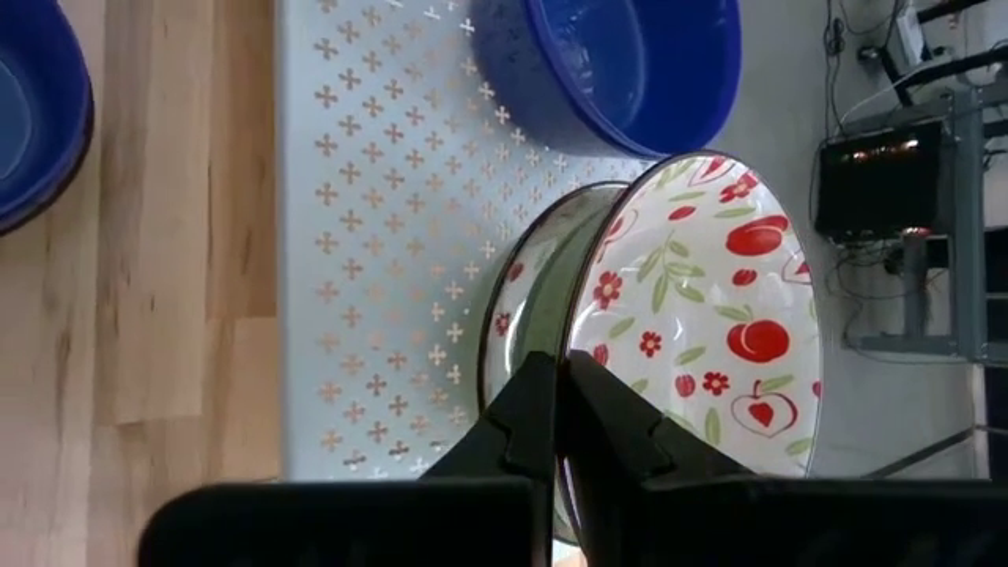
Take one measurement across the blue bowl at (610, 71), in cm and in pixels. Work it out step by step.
Physical size ≈ 10.9 cm
Edges: (487, 79), (737, 79)
Size in pixels = 737 - 487 = 250 px
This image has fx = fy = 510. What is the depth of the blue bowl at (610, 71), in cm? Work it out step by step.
Depth = focal length * physical size / size in pixels = 510 * 10.9 / 250 = 22.2 cm
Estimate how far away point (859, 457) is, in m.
2.84
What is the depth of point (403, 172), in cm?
18.4
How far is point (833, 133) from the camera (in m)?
2.75
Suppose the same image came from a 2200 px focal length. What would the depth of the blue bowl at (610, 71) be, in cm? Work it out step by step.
Depth = focal length * physical size / size in pixels = 2200 * 10.9 / 250 = 95.9 cm
